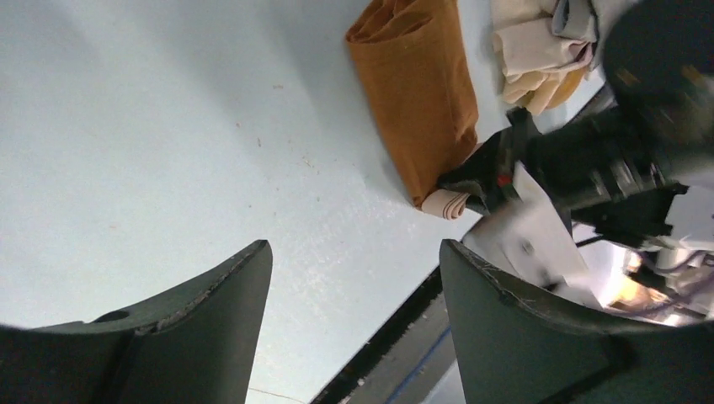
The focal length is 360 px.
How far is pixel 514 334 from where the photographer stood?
79 mm

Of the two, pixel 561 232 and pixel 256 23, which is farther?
pixel 256 23

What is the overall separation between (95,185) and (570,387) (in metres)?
0.213

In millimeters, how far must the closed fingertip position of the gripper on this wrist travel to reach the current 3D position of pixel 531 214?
95

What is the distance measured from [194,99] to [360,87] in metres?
0.120

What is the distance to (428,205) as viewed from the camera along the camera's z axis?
32.7cm

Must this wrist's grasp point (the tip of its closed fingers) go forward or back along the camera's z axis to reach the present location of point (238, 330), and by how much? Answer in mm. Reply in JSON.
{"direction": "back", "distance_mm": 41}

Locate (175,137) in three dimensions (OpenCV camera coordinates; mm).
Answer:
(-103, -36, 201)

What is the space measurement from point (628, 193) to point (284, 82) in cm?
22.6

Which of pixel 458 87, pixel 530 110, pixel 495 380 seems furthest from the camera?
pixel 530 110

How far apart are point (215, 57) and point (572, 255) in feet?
0.722

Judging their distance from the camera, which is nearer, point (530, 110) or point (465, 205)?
point (465, 205)

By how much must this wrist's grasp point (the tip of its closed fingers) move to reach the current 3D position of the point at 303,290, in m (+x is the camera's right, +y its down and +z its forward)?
(-0.042, 0.050, 0.134)

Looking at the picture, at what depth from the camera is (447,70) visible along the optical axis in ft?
0.930

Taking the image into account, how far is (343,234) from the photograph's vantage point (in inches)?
11.66

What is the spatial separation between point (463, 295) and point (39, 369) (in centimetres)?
10.3

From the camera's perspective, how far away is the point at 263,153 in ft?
0.776

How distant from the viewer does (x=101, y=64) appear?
17.3cm

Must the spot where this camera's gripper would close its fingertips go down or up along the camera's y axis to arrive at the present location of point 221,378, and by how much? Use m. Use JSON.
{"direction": "down", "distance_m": 0.027}

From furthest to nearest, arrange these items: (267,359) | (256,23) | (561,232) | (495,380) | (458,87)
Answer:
(458,87) → (267,359) → (256,23) → (561,232) → (495,380)

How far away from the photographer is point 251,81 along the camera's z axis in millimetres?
220

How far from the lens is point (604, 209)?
447mm

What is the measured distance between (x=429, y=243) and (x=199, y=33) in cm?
27.4

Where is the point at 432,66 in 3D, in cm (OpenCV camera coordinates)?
(5.4, -10.1, 27.0)

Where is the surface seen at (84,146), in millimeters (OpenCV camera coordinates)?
(-135, -28, 176)

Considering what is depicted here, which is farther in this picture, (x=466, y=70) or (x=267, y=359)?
(x=466, y=70)

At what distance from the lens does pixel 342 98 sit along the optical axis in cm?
26.4
